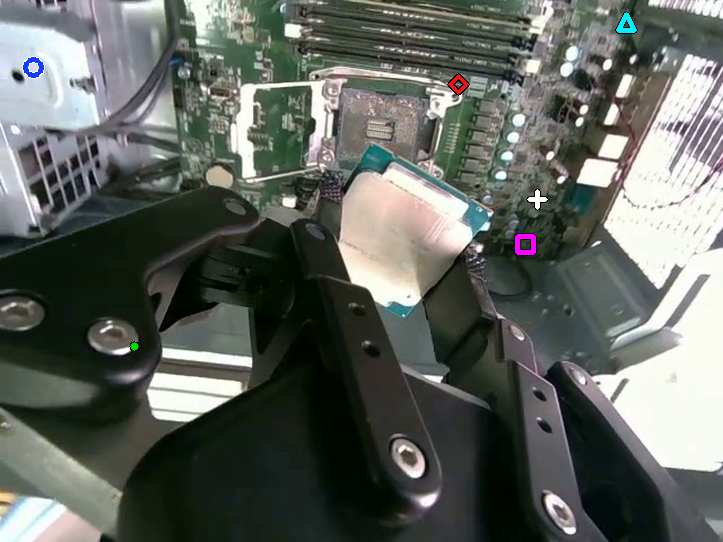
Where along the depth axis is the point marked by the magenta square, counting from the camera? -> Approx. 0.366 m
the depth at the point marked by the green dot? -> Approx. 0.062 m
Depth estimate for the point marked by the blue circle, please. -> Approx. 0.218 m
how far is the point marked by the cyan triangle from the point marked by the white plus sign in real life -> Approx. 0.124 m
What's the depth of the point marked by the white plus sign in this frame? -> Approx. 0.342 m
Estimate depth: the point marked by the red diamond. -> Approx. 0.295 m
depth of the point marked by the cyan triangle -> Approx. 0.273 m
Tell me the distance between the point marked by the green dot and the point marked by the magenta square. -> Approx. 0.348 m
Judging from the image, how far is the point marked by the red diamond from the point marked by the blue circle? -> Approx. 0.240 m
